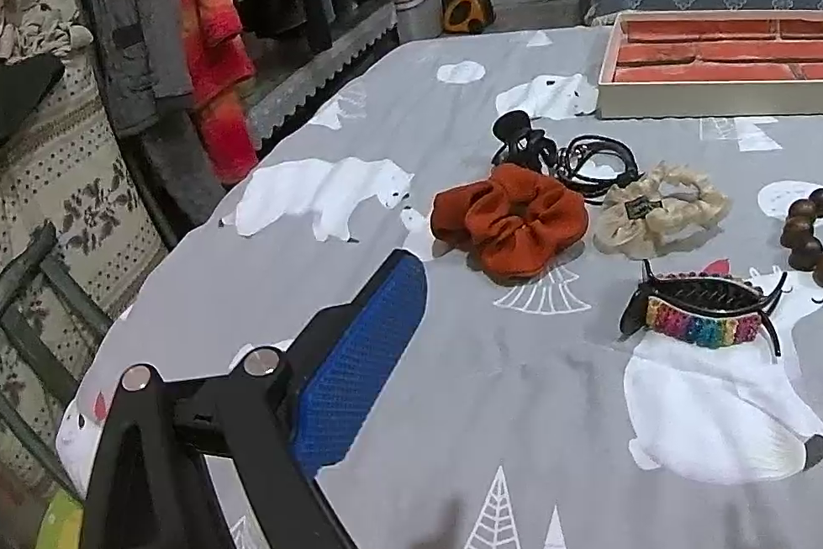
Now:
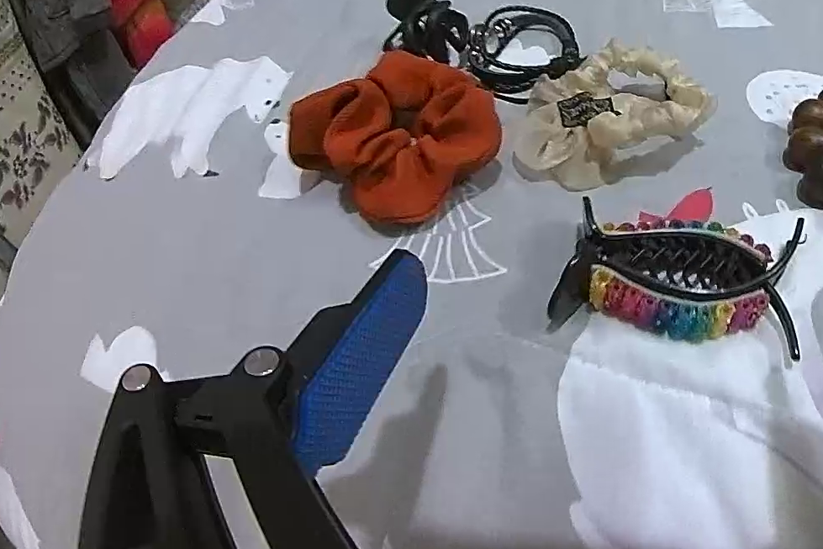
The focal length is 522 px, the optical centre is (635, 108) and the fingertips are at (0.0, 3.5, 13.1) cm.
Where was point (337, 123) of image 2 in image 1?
[475, 208]
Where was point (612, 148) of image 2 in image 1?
[661, 233]
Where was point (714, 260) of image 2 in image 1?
[728, 296]
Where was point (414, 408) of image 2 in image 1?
[526, 388]
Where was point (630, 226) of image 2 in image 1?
[673, 276]
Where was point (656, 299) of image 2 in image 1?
[688, 316]
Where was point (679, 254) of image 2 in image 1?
[704, 293]
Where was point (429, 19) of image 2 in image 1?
[529, 143]
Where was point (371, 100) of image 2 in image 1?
[499, 195]
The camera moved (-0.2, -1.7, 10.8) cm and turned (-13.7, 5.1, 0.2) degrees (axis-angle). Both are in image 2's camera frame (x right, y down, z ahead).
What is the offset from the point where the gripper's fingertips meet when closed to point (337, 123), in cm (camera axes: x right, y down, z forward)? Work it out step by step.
Same point in image 1: (475, 208)
Lens distortion: too large to triangulate
Depth ~ 18.3 cm
Right of the camera ~ -11.8 cm
Down from the camera ~ 0.6 cm
From the fingertips = (right, down, depth) - fingertips = (-11.8, 0.6, 18.3) - (0.0, 3.5, 13.1) = (-11.8, -2.9, 5.2) cm
Is that point where the fingertips would close? no
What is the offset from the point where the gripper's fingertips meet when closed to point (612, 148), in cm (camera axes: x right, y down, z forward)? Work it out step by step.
Same point in image 1: (661, 233)
Lens distortion: small
Corrected for the turn = (661, 233) rotated by (13.7, -5.1, -0.2) degrees = (614, 106)
Shift in y = 106 - 148 = -42 px
Pixels from centre = 106 - 108 = -2 px
Depth = (focal length * move down - pixels from centre * move ahead) / shift = (522 * (-1.7) - (-2) * 10.8) / (-42) = (-887.4 - (-21.6)) / (-42) = -865.8 / (-42) = 20.6 cm
Right of the camera = (x - centre x) * depth / focal length = (612 - 635) * 20.6 / 522 = -0.9 cm
Down from the camera = (y - centre y) * depth / focal length = (148 - 108) * 20.6 / 522 = 1.6 cm
From the fingertips = (right, down, depth) - fingertips = (-0.9, 1.6, 20.6) - (0.0, 3.5, 13.1) = (-0.9, -1.9, 7.5) cm
Is that point where the fingertips would close? no
